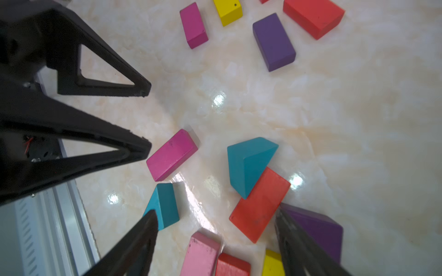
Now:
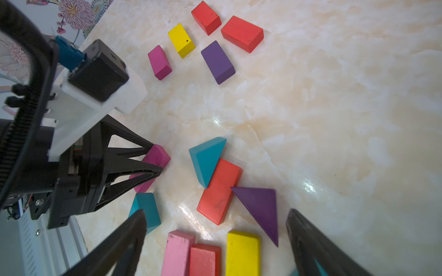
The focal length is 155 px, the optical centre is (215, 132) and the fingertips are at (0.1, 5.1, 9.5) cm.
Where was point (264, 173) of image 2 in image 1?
[315, 195]
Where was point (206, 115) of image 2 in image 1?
[248, 106]
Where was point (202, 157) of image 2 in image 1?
[250, 162]
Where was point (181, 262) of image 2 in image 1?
[204, 272]
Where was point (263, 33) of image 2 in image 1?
[341, 18]
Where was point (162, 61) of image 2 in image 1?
[199, 25]
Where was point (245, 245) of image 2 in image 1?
out of view
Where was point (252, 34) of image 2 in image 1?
[330, 15]
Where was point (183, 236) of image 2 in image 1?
[208, 243]
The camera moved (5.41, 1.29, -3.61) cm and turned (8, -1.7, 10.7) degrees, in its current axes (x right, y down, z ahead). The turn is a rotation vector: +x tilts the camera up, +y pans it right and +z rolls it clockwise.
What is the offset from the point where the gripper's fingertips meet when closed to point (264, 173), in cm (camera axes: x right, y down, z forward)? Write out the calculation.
Same point in image 1: (315, 195)
Lens distortion: small
Corrected for the turn = (315, 195) rotated by (-8, 1.7, -10.7) degrees = (341, 201)
Parallax in x = 341 - 264 = 77 px
Pixels from centre = 341 - 215 = 126 px
Depth = (focal length × move right - pixels from centre × move ahead) / parallax = (155 × 5.41 - 126 × (-3.61)) / 77 = (838.55 - (-454.86)) / 77 = 1293.41 / 77 = 16.8 cm
Right of the camera ≈ 5.3 cm
Down from the camera ≈ 4.2 cm
From the fingertips = (right, down, depth) - fingertips = (5.3, 4.2, 16.8) - (0.1, 5.1, 9.5) = (5.2, -0.9, 7.3) cm
Between the fingers? no
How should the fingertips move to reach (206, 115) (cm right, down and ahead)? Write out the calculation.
Same point in image 1: (248, 106)
Lens distortion: small
Corrected for the turn = (248, 106) rotated by (-8, 1.7, -10.7) degrees = (249, 122)
Parallax in x = 249 - 206 = 43 px
Pixels from centre = 249 - 215 = 34 px
Depth = (focal length × move right - pixels from centre × move ahead) / parallax = (155 × 5.41 - 34 × (-3.61)) / 43 = (838.55 - (-122.74)) / 43 = 961.29 / 43 = 22.4 cm
Right of the camera ≈ -1.4 cm
Down from the camera ≈ -2.3 cm
From the fingertips = (right, down, depth) - fingertips = (-1.4, -2.3, 22.4) - (0.1, 5.1, 9.5) = (-1.5, -7.4, 12.9) cm
Between the fingers? no
